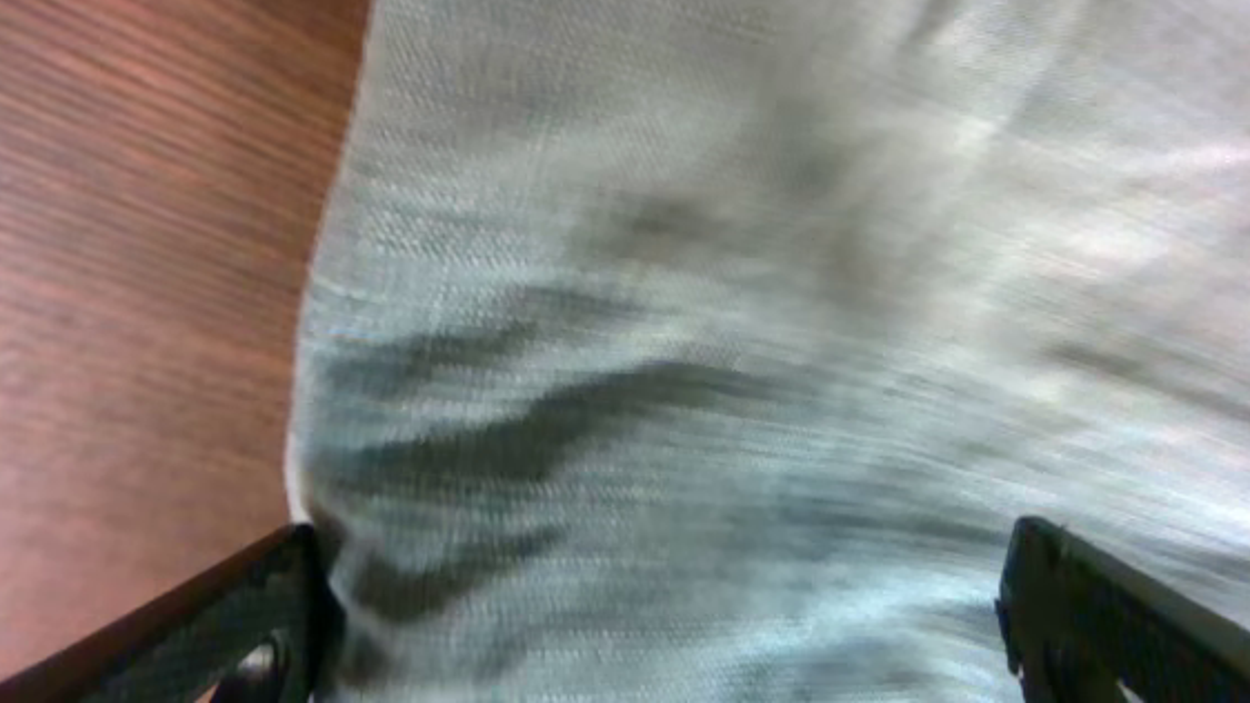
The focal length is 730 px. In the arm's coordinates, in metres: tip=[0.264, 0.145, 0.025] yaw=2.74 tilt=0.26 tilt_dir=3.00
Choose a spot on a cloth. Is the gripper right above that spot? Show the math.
Cloth: at (844, 259)
Where the gripper would land: (628, 453)
Gap right in the picture ≈ 0.041 m
Gap up in the picture ≈ 0.027 m
Picture right, in the arm's axes = (cos(yaw), sin(yaw)) = (cos(2.74), sin(2.74)) = (-0.920, 0.391)
Picture up, in the arm's axes = (-sin(yaw), cos(yaw)) = (-0.391, -0.920)
Move = gap right * picture right + gap up * picture up = 0.041 * (-0.920, 0.391) + 0.027 * (-0.391, -0.920) = (-0.048, -0.009) m
Goal = tip + move = (0.264, 0.145) + (-0.048, -0.009) = (0.216, 0.136) m
Length of the move = sqrt((-0.048)^2 + (-0.009)^2) = 0.049 m
Lined up (within 0.02 m)? 0.049 >= 0.02, so no
